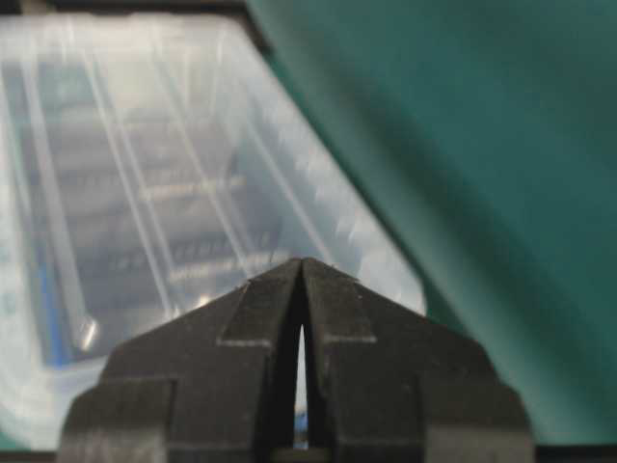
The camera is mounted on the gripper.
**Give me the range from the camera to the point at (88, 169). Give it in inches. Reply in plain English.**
Maybe 17.3 inches.

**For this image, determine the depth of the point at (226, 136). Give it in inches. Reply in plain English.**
About 19.4 inches from the camera.

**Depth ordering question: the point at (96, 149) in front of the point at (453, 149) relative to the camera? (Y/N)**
Y.

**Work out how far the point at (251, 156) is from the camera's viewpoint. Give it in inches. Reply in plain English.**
Roughly 18.9 inches.

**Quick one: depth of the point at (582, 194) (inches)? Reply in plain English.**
Depth: 17.5 inches.

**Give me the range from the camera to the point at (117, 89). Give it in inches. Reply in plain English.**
About 19.2 inches.

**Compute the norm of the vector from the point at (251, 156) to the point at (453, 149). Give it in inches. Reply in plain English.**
Around 7.7 inches, point to point.

